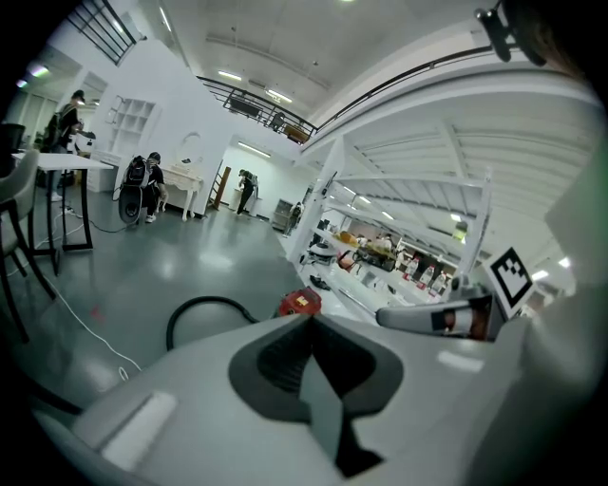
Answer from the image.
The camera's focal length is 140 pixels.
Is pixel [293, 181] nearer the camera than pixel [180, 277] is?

No

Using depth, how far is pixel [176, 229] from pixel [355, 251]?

roughly 246 cm

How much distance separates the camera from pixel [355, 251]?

Its depth is about 137 cm.

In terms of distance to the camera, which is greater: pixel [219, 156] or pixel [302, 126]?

Probably pixel [302, 126].

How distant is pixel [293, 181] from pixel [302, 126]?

Somewhere around 207 cm.

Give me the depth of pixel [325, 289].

It's roughly 226 cm from the lens.

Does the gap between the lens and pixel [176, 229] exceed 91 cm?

Yes

